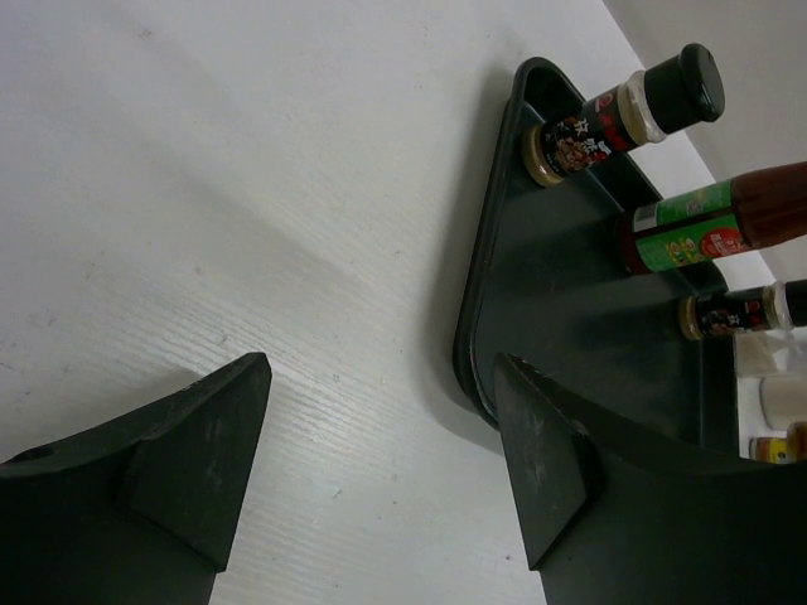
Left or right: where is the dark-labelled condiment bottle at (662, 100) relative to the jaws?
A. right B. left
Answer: A
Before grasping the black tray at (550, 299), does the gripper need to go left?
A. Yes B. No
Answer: B
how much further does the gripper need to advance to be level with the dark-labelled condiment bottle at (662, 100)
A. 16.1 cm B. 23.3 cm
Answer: A
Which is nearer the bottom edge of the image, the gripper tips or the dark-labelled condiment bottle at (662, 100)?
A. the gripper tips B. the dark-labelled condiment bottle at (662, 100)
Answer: A
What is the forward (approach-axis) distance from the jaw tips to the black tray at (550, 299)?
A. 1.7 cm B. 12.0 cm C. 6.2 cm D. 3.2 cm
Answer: B
